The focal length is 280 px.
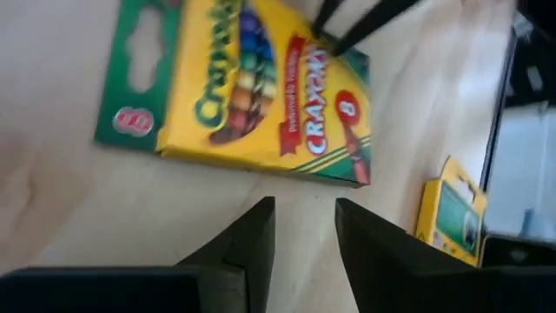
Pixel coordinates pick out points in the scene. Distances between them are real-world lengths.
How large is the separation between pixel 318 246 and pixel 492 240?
6.57 inches

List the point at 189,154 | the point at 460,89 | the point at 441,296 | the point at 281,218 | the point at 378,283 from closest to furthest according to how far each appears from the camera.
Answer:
the point at 441,296, the point at 378,283, the point at 189,154, the point at 281,218, the point at 460,89

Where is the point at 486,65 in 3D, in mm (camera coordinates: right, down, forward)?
(204, -92, 274)

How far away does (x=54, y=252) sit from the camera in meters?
0.07

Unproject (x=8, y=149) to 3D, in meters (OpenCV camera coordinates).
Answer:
(-0.069, -0.002, 0.070)

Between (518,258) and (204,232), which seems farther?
(518,258)

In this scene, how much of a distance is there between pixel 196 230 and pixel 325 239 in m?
0.07

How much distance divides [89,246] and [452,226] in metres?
0.21

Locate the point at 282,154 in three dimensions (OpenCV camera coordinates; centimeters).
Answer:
(0.1, -0.2, 11.2)

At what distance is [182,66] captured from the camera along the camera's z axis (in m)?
0.09

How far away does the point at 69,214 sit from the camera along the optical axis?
0.08 meters

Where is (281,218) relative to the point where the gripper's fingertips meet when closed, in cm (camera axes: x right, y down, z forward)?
(-0.9, 0.7, 1.2)

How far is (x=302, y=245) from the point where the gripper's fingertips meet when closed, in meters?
0.03

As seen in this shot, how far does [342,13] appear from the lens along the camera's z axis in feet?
0.50

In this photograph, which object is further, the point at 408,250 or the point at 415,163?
the point at 415,163

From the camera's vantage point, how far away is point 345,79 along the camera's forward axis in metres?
0.14

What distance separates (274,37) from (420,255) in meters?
0.10

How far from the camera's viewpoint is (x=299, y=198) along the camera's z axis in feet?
0.42

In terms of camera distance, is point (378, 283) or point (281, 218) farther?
point (281, 218)

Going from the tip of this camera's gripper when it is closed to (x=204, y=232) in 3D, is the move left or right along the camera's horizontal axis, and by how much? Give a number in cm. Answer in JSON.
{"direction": "left", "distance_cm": 3.7}

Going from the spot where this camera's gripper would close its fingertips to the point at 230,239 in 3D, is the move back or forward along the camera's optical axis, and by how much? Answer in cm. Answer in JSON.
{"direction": "back", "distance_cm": 3.8}

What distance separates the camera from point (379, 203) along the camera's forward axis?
0.17 m

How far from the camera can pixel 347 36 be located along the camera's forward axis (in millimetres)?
130

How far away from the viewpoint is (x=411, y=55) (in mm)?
191

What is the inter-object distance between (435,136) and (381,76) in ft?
0.24

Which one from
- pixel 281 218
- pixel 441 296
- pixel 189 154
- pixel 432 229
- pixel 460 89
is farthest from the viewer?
pixel 460 89

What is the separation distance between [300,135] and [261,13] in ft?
0.17
